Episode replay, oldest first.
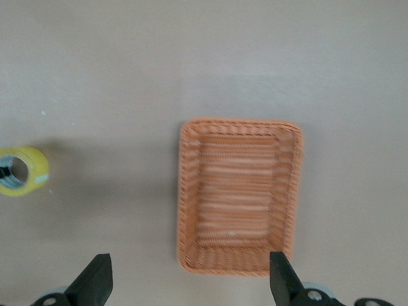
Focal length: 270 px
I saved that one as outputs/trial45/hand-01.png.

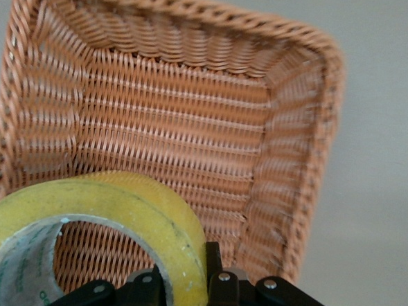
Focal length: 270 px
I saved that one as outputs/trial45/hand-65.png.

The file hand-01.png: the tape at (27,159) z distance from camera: 563 mm
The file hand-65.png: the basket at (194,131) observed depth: 247 mm
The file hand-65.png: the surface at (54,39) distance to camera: 206 mm
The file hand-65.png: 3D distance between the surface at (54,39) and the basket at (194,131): 131 mm
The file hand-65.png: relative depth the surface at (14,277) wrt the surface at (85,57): -108 mm
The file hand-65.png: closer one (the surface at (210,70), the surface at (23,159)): the surface at (23,159)
